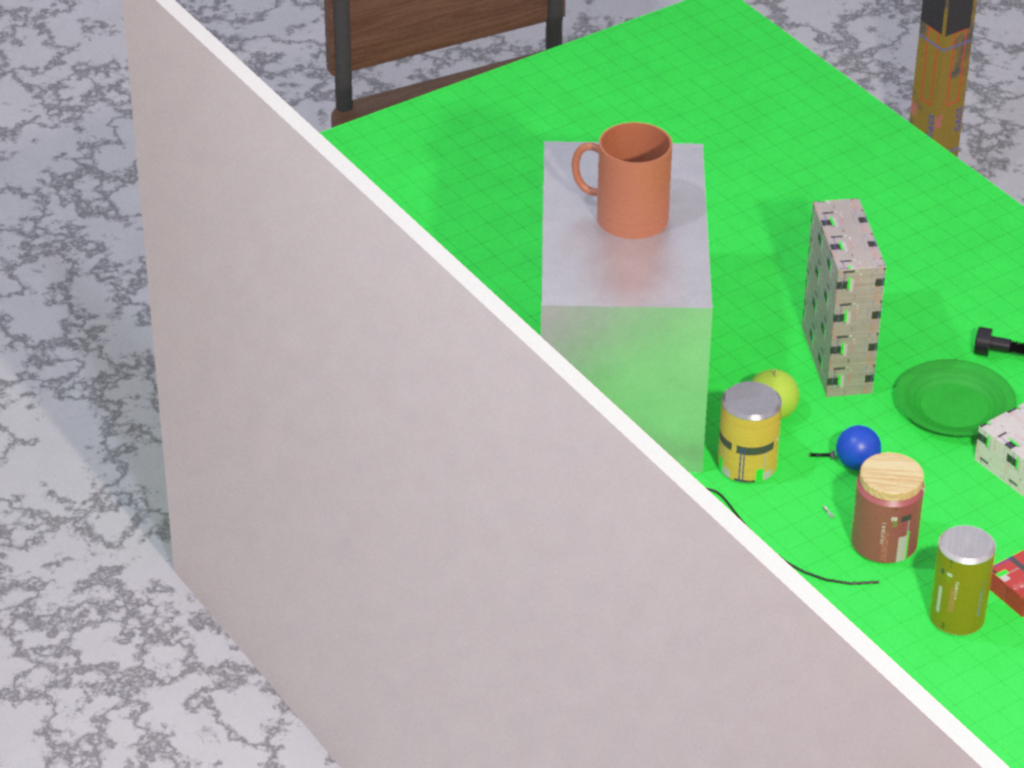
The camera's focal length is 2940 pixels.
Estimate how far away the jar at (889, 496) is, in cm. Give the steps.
True size ~ 13.3 cm
Endpoints: (882, 562), (894, 453)
Size in pixels = sqrt((894 - 882)**2 + (562 - 453)**2) = 110 px
Depth = focal length * true size / size in pixels = 2940 * 13.3 / 110 = 355.5 cm
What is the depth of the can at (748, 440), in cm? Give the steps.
True size ~ 12.6 cm
Endpoints: (746, 482), (753, 382)
Size in pixels = sqrt((753 - 746)**2 + (482 - 382)**2) = 100 px
Depth = focal length * true size / size in pixels = 2940 * 12.6 / 100 = 370.4 cm
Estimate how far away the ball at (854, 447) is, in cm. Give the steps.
True size ~ 5.6 cm
Endpoints: (840, 460), (874, 431)
Size in pixels = sqrt((874 - 840)**2 + (460 - 431)**2) = 45 px
Depth = focal length * true size / size in pixels = 2940 * 5.6 / 45 = 365.9 cm
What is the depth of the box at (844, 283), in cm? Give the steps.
True size ~ 25.4 cm
Endpoints: (835, 396), (852, 199)
Size in pixels = sqrt((852 - 835)**2 + (396 - 199)**2) = 198 px
Depth = focal length * true size / size in pixels = 2940 * 25.4 / 198 = 377.2 cm
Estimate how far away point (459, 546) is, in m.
3.627
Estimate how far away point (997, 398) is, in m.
3.768
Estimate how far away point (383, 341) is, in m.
3.601
